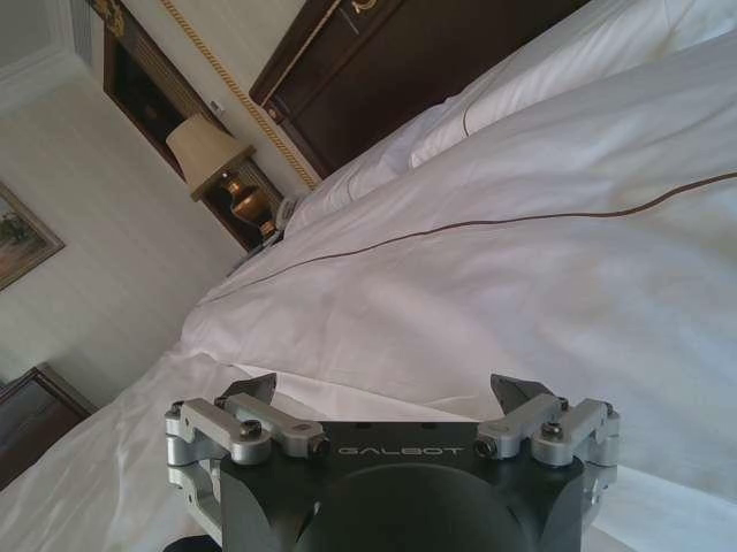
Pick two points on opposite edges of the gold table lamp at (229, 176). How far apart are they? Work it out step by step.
Physical size ≈ 60.4 cm
Opposite edges: (167, 137), (269, 202)
Size in the image = √((269 - 167)² + (202 - 137)²) = 121 px
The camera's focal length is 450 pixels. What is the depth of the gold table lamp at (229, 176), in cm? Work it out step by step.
Distance = focal length · physical size / size in the image = 450 · 60.4 / 121 = 224.6 cm
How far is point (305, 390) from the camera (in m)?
0.43
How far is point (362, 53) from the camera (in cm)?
149.8
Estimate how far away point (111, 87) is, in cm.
315.5
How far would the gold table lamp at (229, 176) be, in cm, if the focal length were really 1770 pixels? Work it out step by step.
Distance = focal length · physical size / size in the image = 1770 · 60.4 / 121 = 883.5 cm
